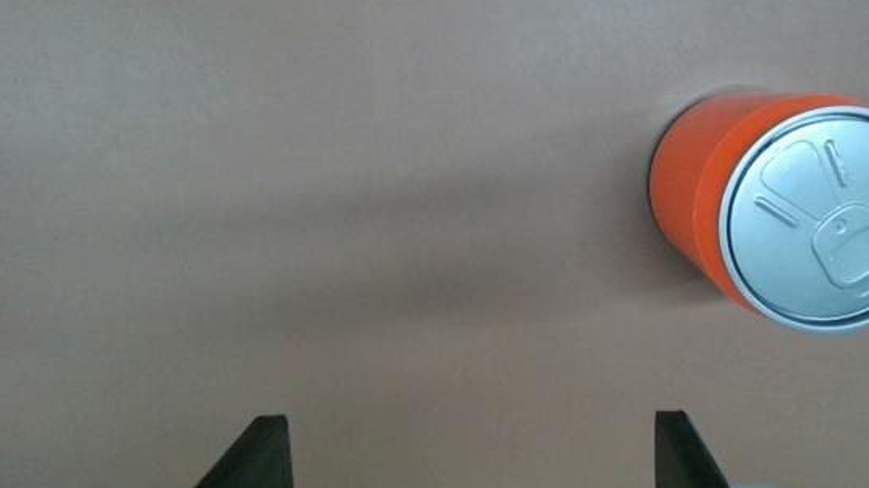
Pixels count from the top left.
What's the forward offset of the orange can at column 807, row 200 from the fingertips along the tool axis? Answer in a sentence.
The along-axis distance from the fingertips to the orange can at column 807, row 200 works out to 273 mm.
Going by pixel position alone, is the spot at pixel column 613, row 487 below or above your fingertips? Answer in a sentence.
In the 2D image, the spot at pixel column 613, row 487 is below the fingertips.
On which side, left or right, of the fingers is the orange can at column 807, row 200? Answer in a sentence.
From the hand's current position, the orange can at column 807, row 200 is to the right.
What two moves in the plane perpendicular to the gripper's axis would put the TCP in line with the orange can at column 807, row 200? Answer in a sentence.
In the gripper's own frame, pointing the fingers straight at the orange can at column 807, row 200 calls for a shift of 219 mm right and 25 mm up.
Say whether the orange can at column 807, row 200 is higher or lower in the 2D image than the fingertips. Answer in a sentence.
In the 2D image, the orange can at column 807, row 200 appears higher than the fingertips.
